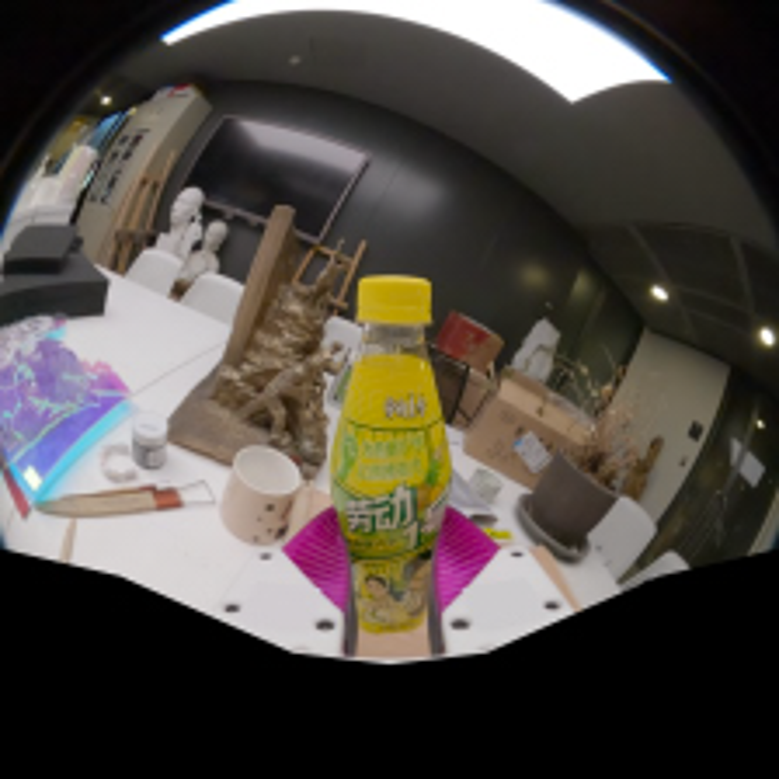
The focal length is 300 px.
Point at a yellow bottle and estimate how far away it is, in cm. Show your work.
Position in the image: (391, 467)
Edge pixels: (332, 453), (446, 453)
Span in the image = 446 − 332 = 114 px
True span ≈ 4.4 cm
Distance = focal length × true span ÷ span in the image = 300 × 4.4 ÷ 114 = 11.6 cm
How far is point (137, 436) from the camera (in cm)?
28.3
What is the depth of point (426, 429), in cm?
10.8
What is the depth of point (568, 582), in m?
0.49
